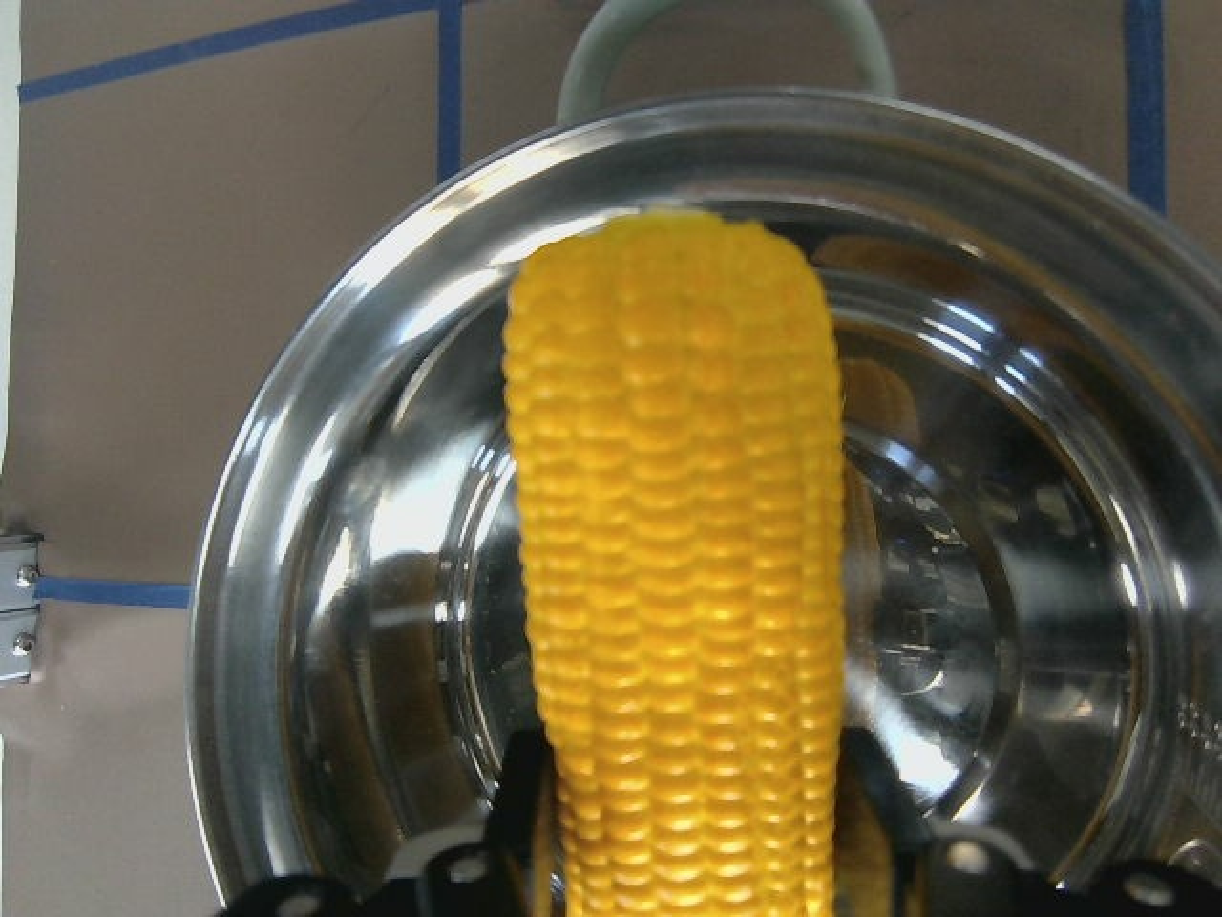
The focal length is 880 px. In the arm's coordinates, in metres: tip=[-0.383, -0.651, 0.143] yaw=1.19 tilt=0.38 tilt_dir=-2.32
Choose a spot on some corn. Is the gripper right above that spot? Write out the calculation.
Corn: pixel (673, 383)
Where the gripper would land: (684, 779)
Offset right in the image ≈ 0.009 m
Offset up in the image ≈ 0.068 m
Image right, in the arm's axes = (cos(yaw), sin(yaw)) = (cos(1.19), sin(1.19)) = (0.372, 0.928)
Image up, in the arm's axes = (-sin(yaw), cos(yaw)) = (-0.928, 0.372)
Move = offset right × image right + offset up × image up = 0.009 × (0.372, 0.928) + 0.068 × (-0.928, 0.372) = (-0.060, 0.034) m
Goal = tip + move = (-0.383, -0.651) + (-0.060, 0.034) = (-0.443, -0.617) m
Distance to move = √((-0.060)² + 0.034²) = 0.069 m
Lined up (within 0.02 m)? 0.069 ≥ 0.02, so no
